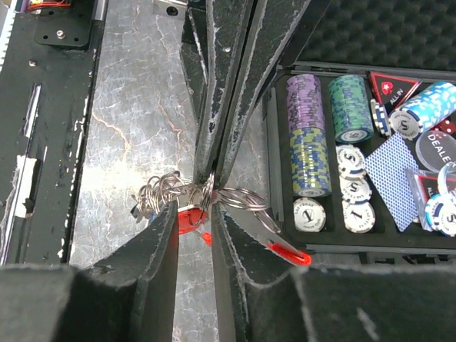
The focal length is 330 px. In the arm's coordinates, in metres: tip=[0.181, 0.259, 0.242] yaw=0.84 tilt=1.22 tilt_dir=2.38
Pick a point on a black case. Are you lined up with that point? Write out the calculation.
Black case: at (441, 32)
Going straight down, the gripper lands at: (194, 209)
Offset right in the image ~ 0.312 m
Offset up in the image ~ 0.254 m
Image right, in the arm's axes = (cos(yaw), sin(yaw)) = (cos(0.84), sin(0.84)) = (0.667, 0.745)
Image up, in the arm's axes = (-sin(yaw), cos(yaw)) = (-0.745, 0.667)
Move = offset right * image right + offset up * image up = 0.312 * (0.667, 0.745) + 0.254 * (-0.745, 0.667) = (0.019, 0.402) m
Goal = tip + move = (0.181, 0.259) + (0.019, 0.402) = (0.200, 0.661) m
Length of the move = sqrt(0.019**2 + 0.402**2) = 0.402 m
Lined up (within 0.02 m)? 0.402 >= 0.02, so no
